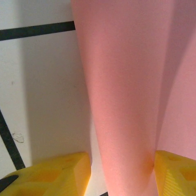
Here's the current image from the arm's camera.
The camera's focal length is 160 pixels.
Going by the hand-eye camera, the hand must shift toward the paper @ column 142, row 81 up.
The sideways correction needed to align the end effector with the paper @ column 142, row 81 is 13 mm to the right.
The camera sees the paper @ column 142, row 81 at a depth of 94 mm.
